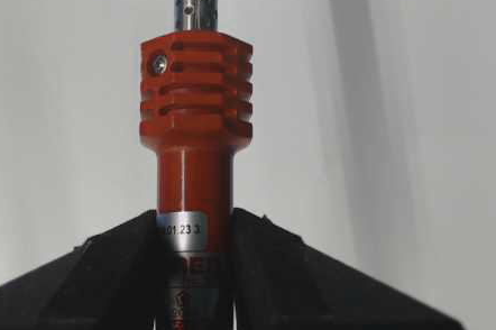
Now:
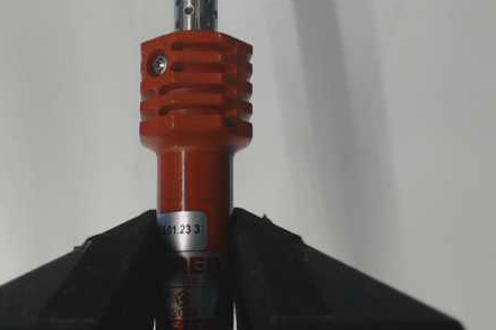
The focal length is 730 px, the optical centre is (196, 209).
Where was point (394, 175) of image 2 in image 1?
[383, 173]
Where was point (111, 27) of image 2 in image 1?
[115, 38]
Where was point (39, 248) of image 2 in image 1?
[49, 246]
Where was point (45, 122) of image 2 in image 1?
[54, 127]
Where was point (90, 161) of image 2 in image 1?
[96, 163]
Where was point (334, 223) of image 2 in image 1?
[328, 219]
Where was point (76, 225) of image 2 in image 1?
[84, 223]
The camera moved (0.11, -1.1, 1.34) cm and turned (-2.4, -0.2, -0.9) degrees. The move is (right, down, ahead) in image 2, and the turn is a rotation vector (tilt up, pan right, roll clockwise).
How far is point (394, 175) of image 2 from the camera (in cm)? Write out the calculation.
Match in image 1: (383, 173)
Lens distortion: small
Corrected for the turn = (383, 173) rotated by (2.4, 0.2, 0.9) degrees = (387, 145)
Disparity in y = 145 - 175 = -30 px
Pixels from centre = 145 - 209 = -64 px
Depth = (focal length * move down - pixels from centre * move ahead) / disparity = (730 * (-1.1) - (-64) * 1.34) / (-30) = (-803 - (-85.76)) / (-30) = -717.24 / (-30) = 23.9 cm
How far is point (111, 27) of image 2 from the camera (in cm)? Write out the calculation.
Match in image 1: (115, 38)
Lens distortion: small
Corrected for the turn = (115, 38) rotated by (2.4, 0.2, 0.9) degrees = (120, 4)
Disparity in y = 4 - 27 = -23 px
Pixels from centre = 4 - 209 = -205 px
Depth = (focal length * move down - pixels from centre * move ahead) / disparity = (730 * (-1.1) - (-205) * 1.34) / (-23) = (-803 - (-274.7)) / (-23) = -528.3 / (-23) = 23.0 cm
